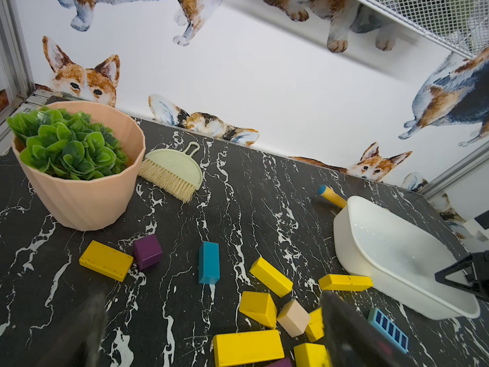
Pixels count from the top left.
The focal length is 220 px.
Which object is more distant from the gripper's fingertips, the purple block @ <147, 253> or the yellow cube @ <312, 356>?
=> The yellow cube.
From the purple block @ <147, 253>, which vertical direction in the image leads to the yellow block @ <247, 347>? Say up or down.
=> Down.
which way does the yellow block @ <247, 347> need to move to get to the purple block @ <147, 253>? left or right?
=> Left.
